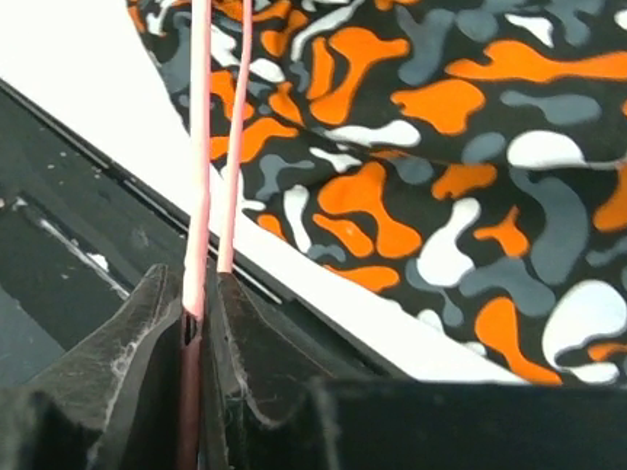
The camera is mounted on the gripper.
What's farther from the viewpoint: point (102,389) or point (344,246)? Point (344,246).
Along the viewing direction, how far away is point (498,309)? 37.8 centimeters.
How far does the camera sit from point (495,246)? 38.8 centimeters.
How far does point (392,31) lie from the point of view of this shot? 33.8 centimeters.
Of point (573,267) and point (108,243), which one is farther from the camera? Point (108,243).
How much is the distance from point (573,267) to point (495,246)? 4.1 centimeters.
